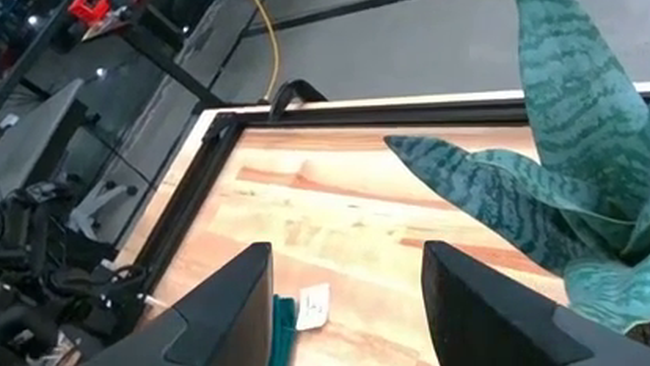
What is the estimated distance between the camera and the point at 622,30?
5.042ft

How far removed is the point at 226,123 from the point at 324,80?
5.476ft

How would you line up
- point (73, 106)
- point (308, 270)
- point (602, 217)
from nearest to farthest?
1. point (602, 217)
2. point (308, 270)
3. point (73, 106)

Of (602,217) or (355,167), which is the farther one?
(355,167)

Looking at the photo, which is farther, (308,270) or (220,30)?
(220,30)

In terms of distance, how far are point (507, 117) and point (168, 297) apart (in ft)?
1.71

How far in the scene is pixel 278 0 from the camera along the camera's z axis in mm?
3410

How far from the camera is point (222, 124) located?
0.88 m

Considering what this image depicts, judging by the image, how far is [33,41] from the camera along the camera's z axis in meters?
3.31

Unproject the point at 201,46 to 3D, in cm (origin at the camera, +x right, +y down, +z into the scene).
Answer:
(-95.8, -106.0, 390.3)

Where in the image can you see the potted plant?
(642,192)

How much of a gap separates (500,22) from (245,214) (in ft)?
5.05

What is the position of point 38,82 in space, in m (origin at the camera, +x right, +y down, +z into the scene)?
(-1.942, -0.680, 3.354)

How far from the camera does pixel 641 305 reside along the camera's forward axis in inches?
6.15

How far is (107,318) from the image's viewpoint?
28.66 inches

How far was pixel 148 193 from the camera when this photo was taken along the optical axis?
3.09 metres

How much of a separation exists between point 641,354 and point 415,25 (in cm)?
231.4

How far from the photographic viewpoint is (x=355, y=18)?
2.61 metres
